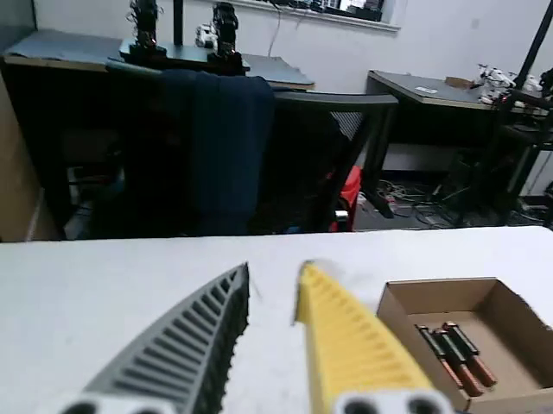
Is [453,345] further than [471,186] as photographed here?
No

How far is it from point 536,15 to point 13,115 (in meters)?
2.627

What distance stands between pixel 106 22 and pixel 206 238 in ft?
5.024

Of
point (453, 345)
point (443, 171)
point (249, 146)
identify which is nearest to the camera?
point (453, 345)

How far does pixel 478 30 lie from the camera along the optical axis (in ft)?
7.116

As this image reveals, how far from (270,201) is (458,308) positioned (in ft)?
1.337

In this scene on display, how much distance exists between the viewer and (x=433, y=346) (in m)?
0.403

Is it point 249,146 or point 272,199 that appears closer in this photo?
point 249,146

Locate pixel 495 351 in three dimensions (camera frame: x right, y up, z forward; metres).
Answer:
(0.233, -0.155, 0.417)

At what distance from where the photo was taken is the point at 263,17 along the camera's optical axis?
6.260 ft

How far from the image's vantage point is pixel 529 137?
1.869 metres

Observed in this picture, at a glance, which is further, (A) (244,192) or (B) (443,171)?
(B) (443,171)

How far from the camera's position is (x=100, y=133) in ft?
4.964

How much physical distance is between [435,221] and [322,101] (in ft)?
5.545

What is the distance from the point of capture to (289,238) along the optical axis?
22.08 inches

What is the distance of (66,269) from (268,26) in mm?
1772

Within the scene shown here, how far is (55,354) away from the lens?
35.6 cm

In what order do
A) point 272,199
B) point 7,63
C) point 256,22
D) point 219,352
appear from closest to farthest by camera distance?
1. point 219,352
2. point 272,199
3. point 7,63
4. point 256,22

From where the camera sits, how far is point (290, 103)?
2.044 feet

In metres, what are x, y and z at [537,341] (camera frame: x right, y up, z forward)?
(0.276, -0.144, 0.414)

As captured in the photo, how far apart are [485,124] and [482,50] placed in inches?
16.97

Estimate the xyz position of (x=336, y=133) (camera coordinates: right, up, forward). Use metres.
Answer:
(0.112, 0.138, 0.732)

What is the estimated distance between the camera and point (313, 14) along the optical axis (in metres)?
1.939
